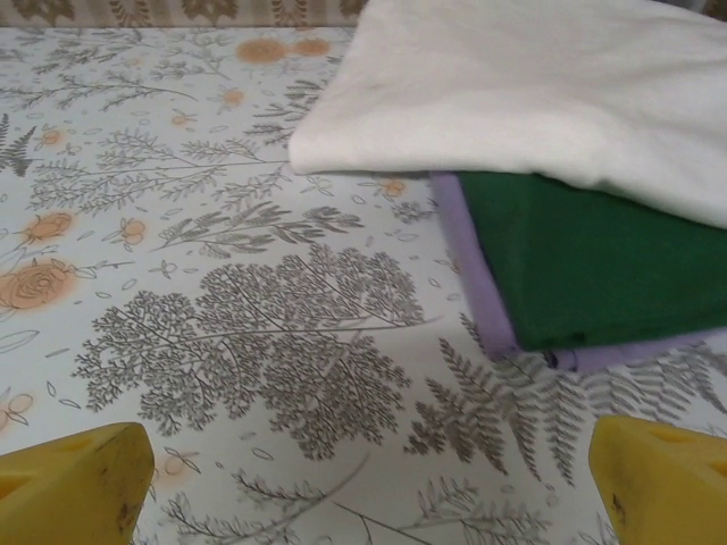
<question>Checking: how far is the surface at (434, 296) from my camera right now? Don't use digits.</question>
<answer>Twenty-two centimetres</answer>
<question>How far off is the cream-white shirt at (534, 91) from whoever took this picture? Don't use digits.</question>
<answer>Twenty-one centimetres</answer>
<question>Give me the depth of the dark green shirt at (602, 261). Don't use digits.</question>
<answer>Twenty centimetres</answer>
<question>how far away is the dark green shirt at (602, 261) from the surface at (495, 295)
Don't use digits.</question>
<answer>Five centimetres</answer>
